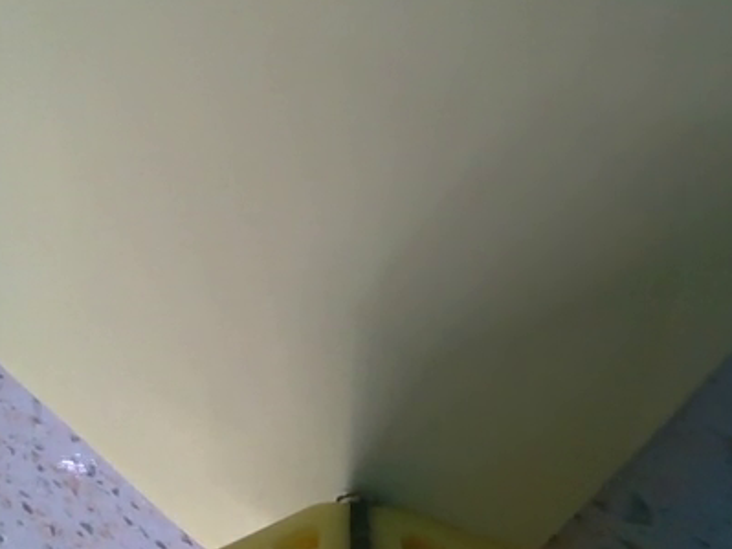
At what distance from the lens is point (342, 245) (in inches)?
3.11

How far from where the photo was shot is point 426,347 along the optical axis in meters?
0.079

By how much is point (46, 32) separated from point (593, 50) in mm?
66

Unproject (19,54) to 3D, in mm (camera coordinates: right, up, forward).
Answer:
(-45, 29, 92)

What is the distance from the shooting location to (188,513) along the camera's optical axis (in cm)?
11.1

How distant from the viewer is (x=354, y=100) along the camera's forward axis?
72 millimetres

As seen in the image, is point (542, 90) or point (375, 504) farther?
point (375, 504)

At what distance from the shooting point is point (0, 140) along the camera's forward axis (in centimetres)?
10.0

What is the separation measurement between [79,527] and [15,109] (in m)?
0.075

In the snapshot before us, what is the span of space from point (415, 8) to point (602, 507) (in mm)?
54

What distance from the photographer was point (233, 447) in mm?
100

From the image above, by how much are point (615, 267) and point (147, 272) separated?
60mm

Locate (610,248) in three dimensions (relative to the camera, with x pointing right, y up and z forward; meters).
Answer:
(0.022, 0.002, 0.066)

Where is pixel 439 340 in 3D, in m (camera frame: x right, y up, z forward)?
(0.008, -0.007, 0.078)

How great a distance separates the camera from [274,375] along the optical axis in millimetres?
91

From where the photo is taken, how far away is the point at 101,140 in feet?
0.298

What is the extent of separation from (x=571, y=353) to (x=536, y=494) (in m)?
0.018

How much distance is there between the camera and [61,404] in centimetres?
11.6

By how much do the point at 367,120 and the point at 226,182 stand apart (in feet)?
0.067

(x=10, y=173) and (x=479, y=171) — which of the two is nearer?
(x=479, y=171)

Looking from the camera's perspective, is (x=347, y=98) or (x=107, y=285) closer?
(x=347, y=98)
